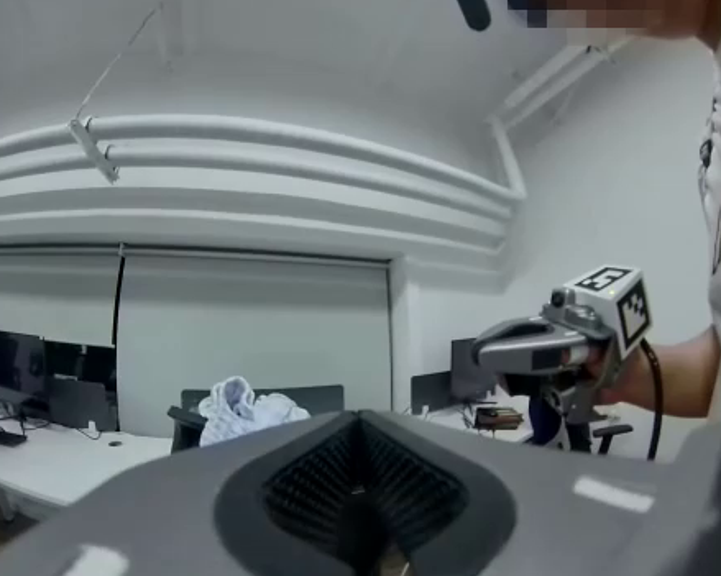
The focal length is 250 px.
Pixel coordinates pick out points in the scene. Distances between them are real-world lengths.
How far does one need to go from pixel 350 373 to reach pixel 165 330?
1126 millimetres

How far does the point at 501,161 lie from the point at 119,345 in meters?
2.982

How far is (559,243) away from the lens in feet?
4.929

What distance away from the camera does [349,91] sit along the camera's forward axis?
5.278ft

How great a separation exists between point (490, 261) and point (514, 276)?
9.11 inches

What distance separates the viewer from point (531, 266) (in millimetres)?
1695

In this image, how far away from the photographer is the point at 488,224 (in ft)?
5.736

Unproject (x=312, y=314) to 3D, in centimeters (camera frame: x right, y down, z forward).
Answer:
(-28.7, 15.9, 147.5)

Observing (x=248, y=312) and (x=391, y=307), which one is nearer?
(x=248, y=312)

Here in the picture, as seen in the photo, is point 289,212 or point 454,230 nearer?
point 289,212

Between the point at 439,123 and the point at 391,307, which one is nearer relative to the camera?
the point at 391,307

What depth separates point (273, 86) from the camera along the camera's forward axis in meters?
1.393

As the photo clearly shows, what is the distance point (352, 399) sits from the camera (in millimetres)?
1462

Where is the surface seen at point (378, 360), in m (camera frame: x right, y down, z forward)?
(0.119, 0.469, 1.573)

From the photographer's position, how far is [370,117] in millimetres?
1625

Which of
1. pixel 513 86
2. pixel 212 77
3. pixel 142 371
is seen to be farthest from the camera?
pixel 513 86

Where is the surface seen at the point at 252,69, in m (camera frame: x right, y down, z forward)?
(-0.755, -1.581, 1.356)

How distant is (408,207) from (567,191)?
1196mm

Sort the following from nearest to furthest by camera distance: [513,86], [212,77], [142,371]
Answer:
1. [142,371]
2. [212,77]
3. [513,86]

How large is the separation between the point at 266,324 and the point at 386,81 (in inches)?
79.10

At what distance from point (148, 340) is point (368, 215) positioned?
1.468 meters

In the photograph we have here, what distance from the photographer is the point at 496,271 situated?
188.7 cm

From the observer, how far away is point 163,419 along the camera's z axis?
1.048 meters
